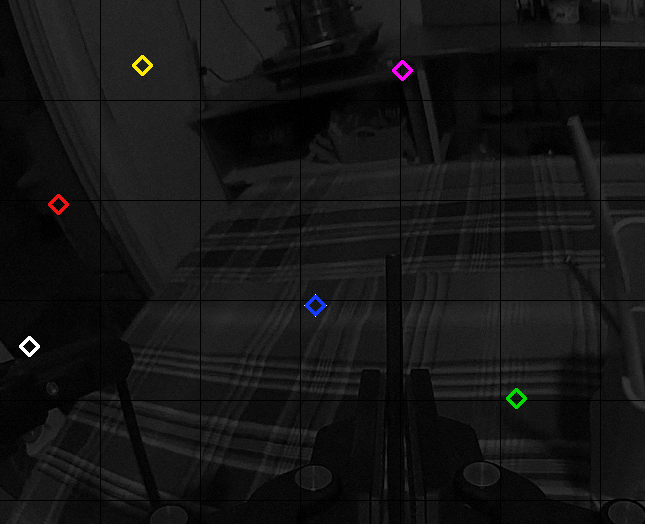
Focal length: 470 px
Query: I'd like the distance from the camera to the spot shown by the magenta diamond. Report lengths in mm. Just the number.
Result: 1130
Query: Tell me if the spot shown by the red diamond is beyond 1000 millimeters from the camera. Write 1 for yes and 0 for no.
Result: 1
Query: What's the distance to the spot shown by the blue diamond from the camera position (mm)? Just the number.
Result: 442
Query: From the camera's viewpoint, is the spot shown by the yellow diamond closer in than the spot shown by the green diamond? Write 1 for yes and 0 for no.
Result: 0
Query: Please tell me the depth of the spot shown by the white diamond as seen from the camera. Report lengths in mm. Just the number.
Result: 1951
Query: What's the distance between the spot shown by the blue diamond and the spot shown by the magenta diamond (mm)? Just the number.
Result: 898
